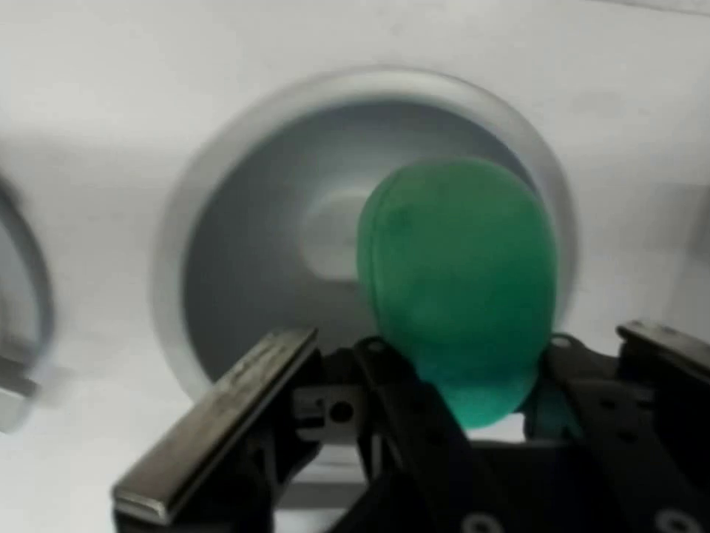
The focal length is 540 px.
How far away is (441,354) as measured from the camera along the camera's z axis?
0.424 feet

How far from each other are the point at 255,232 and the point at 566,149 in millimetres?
128

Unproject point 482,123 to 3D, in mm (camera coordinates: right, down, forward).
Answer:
(48, -54, 205)

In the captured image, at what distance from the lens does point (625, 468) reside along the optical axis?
8.0 cm

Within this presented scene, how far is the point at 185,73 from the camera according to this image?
191 mm

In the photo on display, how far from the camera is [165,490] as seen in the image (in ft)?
0.28

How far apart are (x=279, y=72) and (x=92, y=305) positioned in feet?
0.38

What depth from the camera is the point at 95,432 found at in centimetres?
23.2

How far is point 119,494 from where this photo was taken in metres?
0.08

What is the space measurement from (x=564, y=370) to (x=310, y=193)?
0.13 meters

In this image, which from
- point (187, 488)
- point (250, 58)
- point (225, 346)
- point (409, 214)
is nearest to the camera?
point (187, 488)

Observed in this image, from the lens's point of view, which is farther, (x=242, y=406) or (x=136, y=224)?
(x=136, y=224)

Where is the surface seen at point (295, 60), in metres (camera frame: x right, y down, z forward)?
(-0.021, -0.074, 0.195)

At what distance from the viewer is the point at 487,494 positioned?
7.4cm

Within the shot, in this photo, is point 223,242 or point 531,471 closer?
point 531,471

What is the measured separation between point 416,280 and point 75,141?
0.452 ft

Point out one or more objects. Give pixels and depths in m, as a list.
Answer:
- sink (171, 229): 0.200 m
- green plushie (458, 260): 0.128 m

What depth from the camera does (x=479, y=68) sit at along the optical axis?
0.669ft
